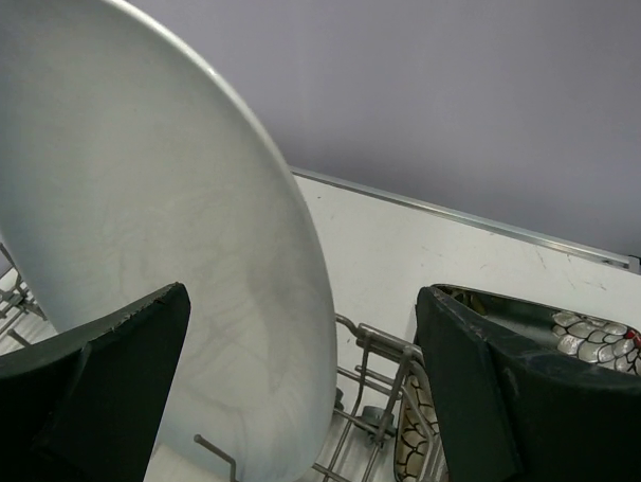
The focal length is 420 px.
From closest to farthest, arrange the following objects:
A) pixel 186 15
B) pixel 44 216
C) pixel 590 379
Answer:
pixel 590 379, pixel 44 216, pixel 186 15

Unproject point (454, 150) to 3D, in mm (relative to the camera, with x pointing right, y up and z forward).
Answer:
(156, 105, 487)

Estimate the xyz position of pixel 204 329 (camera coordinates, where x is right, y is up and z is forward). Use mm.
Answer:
(-64, -49, 228)

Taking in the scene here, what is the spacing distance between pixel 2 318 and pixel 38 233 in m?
0.265

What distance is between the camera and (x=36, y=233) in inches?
8.62

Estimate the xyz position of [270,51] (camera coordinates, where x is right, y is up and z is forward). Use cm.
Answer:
(-5.9, 22.3, 49.1)

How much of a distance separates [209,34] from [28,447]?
534mm

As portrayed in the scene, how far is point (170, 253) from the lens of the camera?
0.201 meters

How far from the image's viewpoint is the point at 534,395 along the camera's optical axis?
0.068 m

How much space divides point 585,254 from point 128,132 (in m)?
0.508

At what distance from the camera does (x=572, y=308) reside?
1.363ft

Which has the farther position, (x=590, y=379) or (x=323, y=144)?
(x=323, y=144)

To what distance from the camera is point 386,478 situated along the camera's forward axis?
12.79 inches

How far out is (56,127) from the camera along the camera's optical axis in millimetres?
175

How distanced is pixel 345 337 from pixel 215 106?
32.0 cm

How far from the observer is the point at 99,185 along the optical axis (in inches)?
7.63

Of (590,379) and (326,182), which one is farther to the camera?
(326,182)

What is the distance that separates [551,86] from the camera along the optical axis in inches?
15.49

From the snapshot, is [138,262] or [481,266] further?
[481,266]

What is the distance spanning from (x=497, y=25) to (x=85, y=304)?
1.322 ft

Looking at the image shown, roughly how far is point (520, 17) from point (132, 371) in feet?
1.344

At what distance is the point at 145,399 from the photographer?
0.372ft

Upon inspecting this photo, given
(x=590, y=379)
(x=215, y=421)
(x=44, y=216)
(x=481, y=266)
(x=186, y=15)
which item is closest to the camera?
(x=590, y=379)
